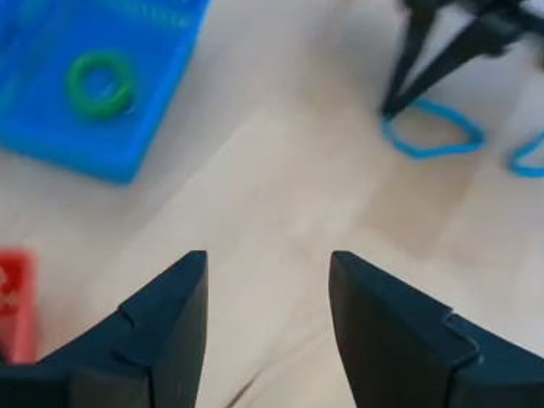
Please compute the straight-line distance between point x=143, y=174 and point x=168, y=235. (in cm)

About 4.3 centimeters

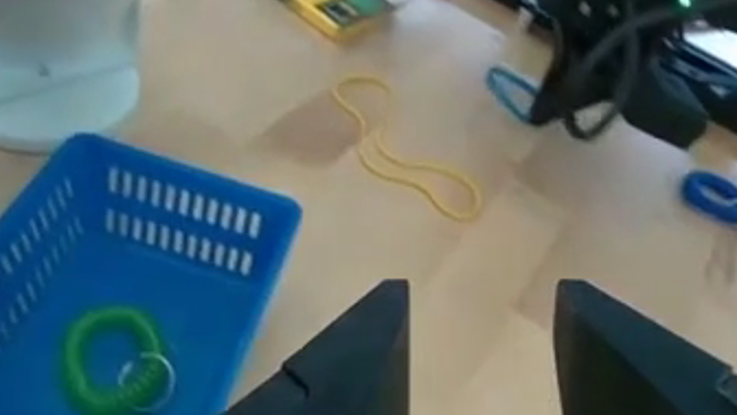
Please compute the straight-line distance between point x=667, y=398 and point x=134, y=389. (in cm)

About 28.2 centimeters

